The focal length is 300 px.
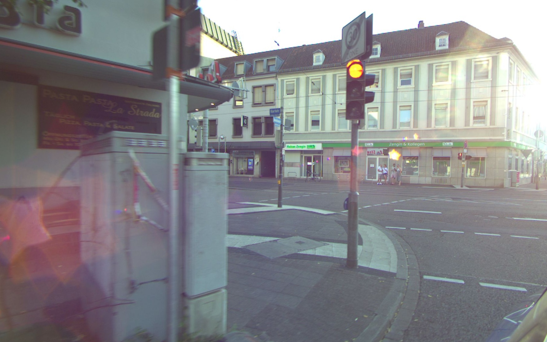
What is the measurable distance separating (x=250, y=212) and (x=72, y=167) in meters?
7.38

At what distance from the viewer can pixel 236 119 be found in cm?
3713

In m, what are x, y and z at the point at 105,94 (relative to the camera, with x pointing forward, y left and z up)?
(5.41, 3.05, 1.32)

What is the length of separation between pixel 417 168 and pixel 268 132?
738 inches

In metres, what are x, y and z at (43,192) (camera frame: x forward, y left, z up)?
(2.21, 1.70, -0.15)

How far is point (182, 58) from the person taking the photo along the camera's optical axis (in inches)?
71.0

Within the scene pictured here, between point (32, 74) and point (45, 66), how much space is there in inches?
68.0

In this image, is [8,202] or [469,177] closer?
[8,202]

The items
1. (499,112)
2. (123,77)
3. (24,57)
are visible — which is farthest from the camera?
(499,112)

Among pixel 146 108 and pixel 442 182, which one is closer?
pixel 146 108

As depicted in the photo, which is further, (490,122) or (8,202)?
(490,122)

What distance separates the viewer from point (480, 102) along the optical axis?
25485 millimetres

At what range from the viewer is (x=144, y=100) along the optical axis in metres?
5.83

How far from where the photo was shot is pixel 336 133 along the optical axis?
99.9ft

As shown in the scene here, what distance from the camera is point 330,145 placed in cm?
3068

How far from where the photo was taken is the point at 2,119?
4.51m

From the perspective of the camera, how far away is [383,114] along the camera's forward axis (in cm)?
2856

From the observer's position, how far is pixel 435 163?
87.9ft

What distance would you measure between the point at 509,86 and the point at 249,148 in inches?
970

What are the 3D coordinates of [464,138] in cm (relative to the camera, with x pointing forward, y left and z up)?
(2580, -1640, 269)

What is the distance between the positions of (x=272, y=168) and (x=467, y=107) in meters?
21.0

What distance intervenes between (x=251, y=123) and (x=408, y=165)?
17.1 metres

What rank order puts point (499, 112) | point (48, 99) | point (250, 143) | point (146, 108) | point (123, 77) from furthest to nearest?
point (250, 143) → point (499, 112) → point (146, 108) → point (48, 99) → point (123, 77)
